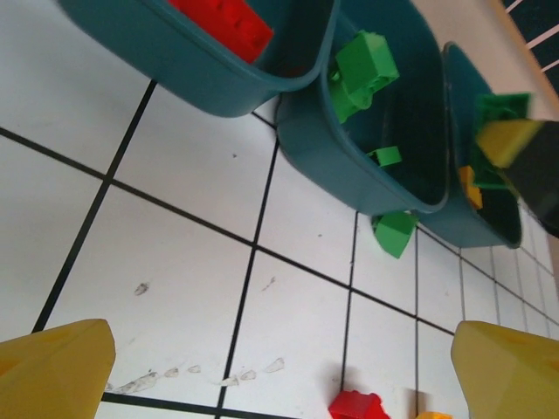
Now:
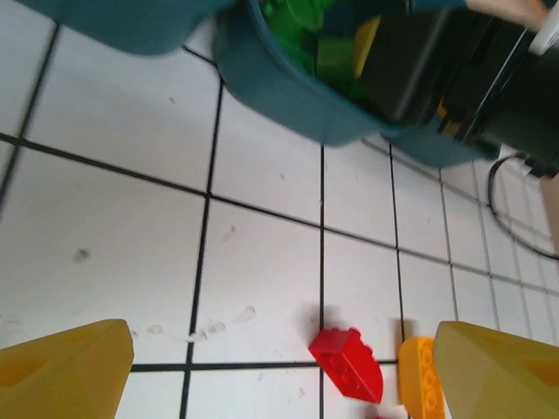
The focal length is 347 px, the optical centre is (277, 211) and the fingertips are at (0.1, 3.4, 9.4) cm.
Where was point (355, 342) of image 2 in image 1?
[376, 408]
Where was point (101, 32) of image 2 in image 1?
[190, 94]
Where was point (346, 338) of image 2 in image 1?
[367, 403]
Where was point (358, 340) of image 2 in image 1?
[379, 406]
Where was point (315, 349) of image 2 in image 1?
[335, 410]
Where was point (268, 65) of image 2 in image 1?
[323, 134]
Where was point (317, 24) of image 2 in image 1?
[366, 104]
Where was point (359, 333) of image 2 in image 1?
[380, 400]
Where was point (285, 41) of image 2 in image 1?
[340, 115]
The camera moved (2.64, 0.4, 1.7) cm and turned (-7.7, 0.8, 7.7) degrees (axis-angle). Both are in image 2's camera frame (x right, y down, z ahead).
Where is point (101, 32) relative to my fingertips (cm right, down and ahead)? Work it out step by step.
In image 1: (190, 94)
Lens distortion: small
Corrected for the turn = (190, 94) rotated by (7.7, -0.8, -7.7) degrees = (161, 53)
Shift in x = 161 - 101 = 60 px
Pixels from centre = 161 - 277 = -116 px
Depth = (focal length * move right - pixels from centre * move ahead) / shift = (347 * 2.64 - (-116) * 1.7) / 60 = (916.08 - (-197.2)) / 60 = 1113.28 / 60 = 18.6 cm
Right of the camera ≈ -9.6 cm
Down from the camera ≈ -9.8 cm
Offset = (right, down, depth) - fingertips = (-9.6, -9.8, 18.6) - (0.1, 3.4, 9.4) = (-9.7, -13.2, 9.2) cm
Would closing now pinch that exact spot? no
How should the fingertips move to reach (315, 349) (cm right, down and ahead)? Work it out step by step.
In image 1: (335, 410)
Lens distortion: small
Corrected for the turn = (335, 410) rotated by (7.7, -0.8, -7.7) degrees = (348, 343)
Shift in x = 348 - 315 = 33 px
Pixels from centre = 348 - 277 = 71 px
Depth = (focal length * move right - pixels from centre * move ahead) / shift = (347 * 2.64 - 71 * 1.7) / 33 = (916.08 - 120.7) / 33 = 795.38 / 33 = 24.1 cm
Right of the camera = (x - centre x) * depth / focal length = (315 - 277) * 24.1 / 347 = 2.6 cm
Down from the camera = (y - centre y) * depth / focal length = (349 - 211) * 24.1 / 347 = 9.6 cm
Offset = (right, down, depth) - fingertips = (2.6, 9.6, 24.1) - (0.1, 3.4, 9.4) = (2.5, 6.2, 14.7) cm
Would closing now pinch that exact spot? no
